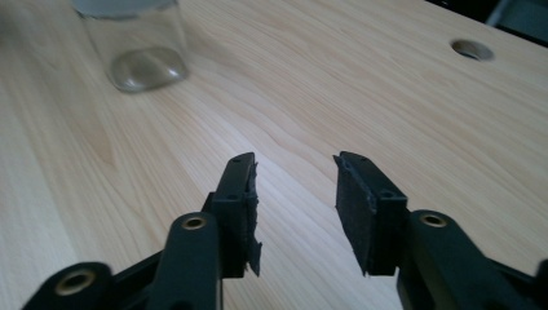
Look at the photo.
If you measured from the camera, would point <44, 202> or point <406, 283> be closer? I'd say point <406, 283>.
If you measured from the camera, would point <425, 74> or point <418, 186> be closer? I'd say point <418, 186>.
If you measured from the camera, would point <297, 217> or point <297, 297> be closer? I'd say point <297, 297>.
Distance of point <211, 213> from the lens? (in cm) Its depth is about 7.2 centimetres.
